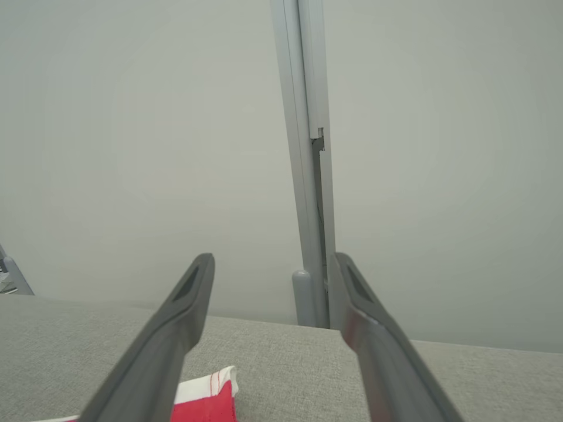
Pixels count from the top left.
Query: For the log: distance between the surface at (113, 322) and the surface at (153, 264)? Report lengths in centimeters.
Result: about 42.0 cm
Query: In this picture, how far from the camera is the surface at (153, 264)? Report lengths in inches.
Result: about 27.3 in
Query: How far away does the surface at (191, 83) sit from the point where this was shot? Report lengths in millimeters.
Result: about 496 mm
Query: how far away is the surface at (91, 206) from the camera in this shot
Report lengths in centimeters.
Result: about 67.9 cm
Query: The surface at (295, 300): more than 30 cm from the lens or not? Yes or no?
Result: yes
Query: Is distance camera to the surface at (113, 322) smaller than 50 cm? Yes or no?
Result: yes
